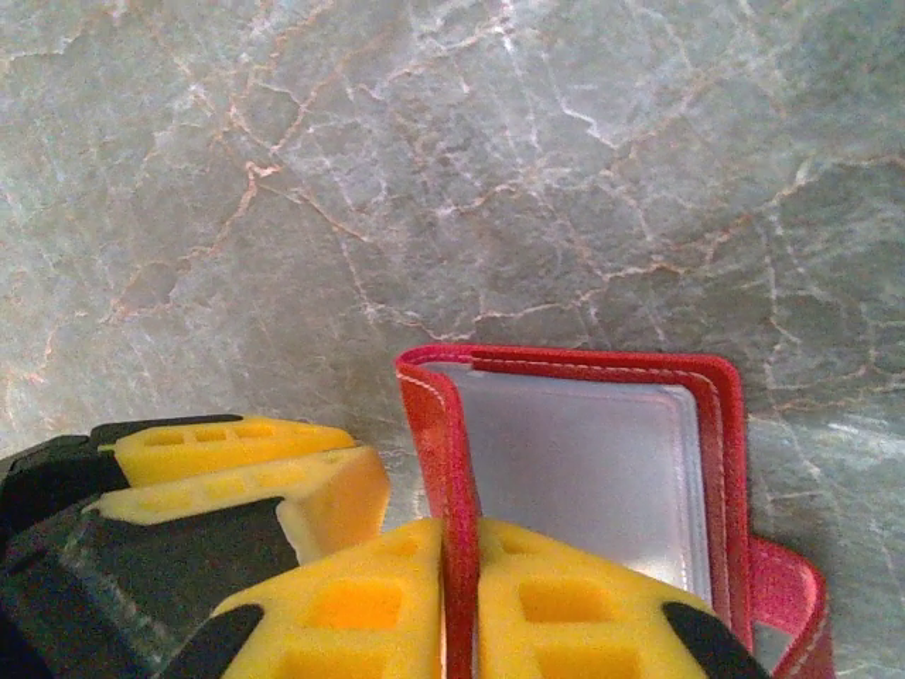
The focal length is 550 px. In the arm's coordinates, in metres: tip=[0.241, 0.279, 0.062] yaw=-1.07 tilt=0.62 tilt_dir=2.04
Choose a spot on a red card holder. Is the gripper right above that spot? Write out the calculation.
Red card holder: pixel (511, 399)
Where the gripper would land: (557, 438)
Gap right in the picture ≈ -0.013 m
Gap up in the picture ≈ 0.006 m
Picture right, in the arm's axes = (cos(yaw), sin(yaw)) = (cos(-1.07), sin(-1.07)) = (0.480, -0.877)
Picture up, in the arm's axes = (-sin(yaw), cos(yaw)) = (0.877, 0.480)
Move = gap right × picture right + gap up × picture up = -0.013 × (0.480, -0.877) + 0.006 × (0.877, 0.480) = (-0.001, 0.014) m
Target = tip + move = (0.241, 0.279) + (-0.001, 0.014) = (0.240, 0.293) m
Length of the move = √((-0.001)² + 0.014²) = 0.014 m
Lined up (within 0.02 m)? 0.014 < 0.02, so yes
